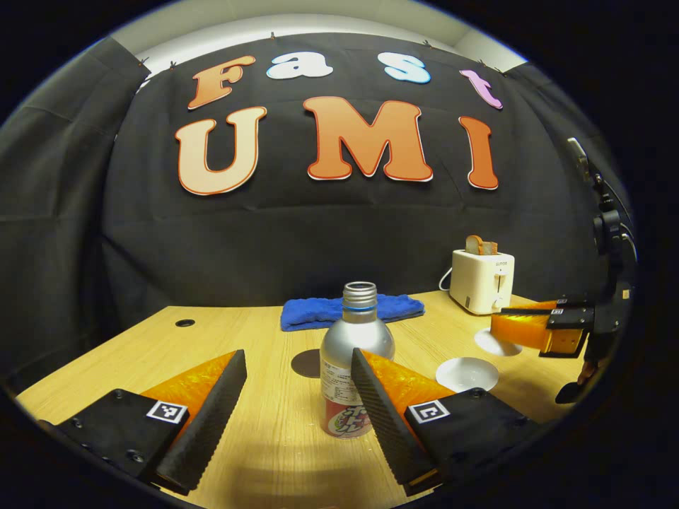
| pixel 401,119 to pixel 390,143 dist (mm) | 128 |
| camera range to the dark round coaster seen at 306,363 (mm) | 341 |
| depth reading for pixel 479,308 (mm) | 500 |
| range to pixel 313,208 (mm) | 564 |
